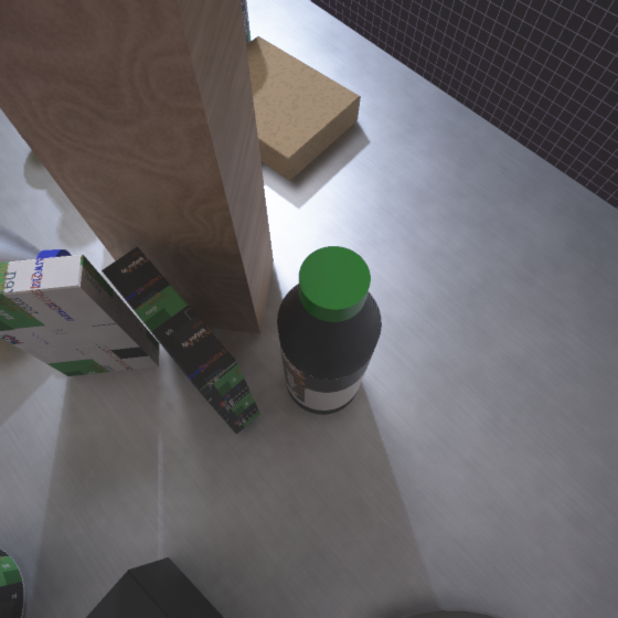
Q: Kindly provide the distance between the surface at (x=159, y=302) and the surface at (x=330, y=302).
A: around 88 millimetres
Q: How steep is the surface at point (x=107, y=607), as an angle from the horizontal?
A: around 0°
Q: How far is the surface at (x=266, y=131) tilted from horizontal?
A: around 0°
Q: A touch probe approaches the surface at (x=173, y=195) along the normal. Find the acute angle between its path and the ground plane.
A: around 0°
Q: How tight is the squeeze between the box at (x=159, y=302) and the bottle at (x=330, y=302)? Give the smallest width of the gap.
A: around 24 millimetres
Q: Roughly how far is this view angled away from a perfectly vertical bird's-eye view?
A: around 25°
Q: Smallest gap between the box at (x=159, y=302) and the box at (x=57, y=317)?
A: around 6 millimetres
